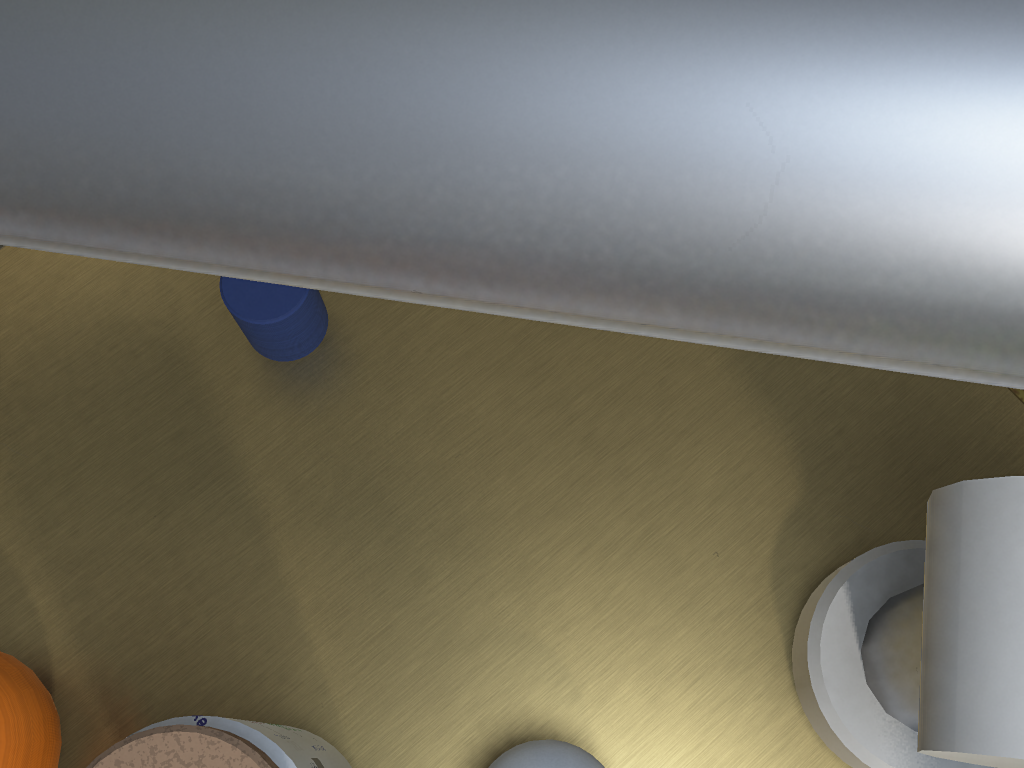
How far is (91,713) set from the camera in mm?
481

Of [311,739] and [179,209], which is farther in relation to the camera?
[311,739]

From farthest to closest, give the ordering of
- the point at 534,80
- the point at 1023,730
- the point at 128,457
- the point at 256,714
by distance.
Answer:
1. the point at 128,457
2. the point at 256,714
3. the point at 1023,730
4. the point at 534,80

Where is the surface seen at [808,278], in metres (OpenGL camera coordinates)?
(0.030, 0.011, -0.118)

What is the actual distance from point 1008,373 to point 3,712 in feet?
1.318

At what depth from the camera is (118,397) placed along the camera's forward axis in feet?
1.715

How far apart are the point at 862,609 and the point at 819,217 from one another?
37.6 cm

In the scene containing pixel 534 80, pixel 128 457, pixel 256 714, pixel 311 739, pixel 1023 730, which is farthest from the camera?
pixel 128 457

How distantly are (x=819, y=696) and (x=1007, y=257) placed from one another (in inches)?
14.65

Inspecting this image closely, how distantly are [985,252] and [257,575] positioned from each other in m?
0.427

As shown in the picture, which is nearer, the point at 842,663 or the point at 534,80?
the point at 534,80

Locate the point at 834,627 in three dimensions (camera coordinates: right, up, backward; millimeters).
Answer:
(126, -95, -456)

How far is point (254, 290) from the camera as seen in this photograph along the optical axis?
48.4 centimetres

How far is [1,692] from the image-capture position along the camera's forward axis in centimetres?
42.8

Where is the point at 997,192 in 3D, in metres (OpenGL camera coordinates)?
(0.045, 0.018, -0.108)

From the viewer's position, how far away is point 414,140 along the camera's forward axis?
12.1 cm

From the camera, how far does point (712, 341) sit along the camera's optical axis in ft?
0.454

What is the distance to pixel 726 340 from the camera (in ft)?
0.444

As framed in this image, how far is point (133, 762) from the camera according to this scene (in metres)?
0.338

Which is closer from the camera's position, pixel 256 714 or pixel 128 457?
pixel 256 714

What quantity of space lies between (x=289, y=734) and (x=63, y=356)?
22.1 centimetres

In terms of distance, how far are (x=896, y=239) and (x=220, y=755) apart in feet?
0.931

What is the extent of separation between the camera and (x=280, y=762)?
354 millimetres
